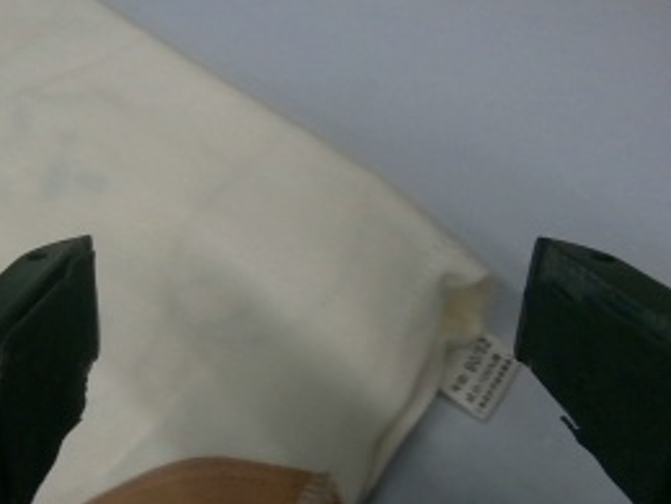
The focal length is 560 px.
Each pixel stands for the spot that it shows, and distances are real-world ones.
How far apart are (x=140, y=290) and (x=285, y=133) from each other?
0.220 ft

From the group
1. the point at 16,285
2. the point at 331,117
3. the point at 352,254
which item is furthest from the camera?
the point at 331,117

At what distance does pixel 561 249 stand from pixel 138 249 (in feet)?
0.376

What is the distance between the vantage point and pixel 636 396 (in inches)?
3.06

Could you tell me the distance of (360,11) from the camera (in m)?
0.201

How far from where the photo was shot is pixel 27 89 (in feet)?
0.622

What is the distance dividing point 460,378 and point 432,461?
2.1cm

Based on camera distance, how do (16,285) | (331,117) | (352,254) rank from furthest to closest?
(331,117)
(352,254)
(16,285)

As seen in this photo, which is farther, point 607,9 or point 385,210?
point 607,9

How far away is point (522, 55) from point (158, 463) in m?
0.165

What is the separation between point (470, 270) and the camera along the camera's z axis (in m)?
0.157

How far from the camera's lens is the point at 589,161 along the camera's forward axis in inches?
6.78

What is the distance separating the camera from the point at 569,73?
0.613 feet

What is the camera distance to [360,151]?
0.175 metres

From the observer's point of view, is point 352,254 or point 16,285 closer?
point 16,285

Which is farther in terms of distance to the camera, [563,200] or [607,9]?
[607,9]

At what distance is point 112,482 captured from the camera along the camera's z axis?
0.132 metres

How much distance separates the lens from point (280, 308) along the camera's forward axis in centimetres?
15.2

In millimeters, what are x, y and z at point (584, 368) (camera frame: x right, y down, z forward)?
(35, 17, 88)

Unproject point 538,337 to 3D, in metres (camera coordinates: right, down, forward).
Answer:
(0.033, 0.014, 0.099)

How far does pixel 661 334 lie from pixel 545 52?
0.463ft

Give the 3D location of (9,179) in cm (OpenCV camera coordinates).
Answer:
(-10.8, -2.4, 17.2)

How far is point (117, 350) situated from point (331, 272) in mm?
62
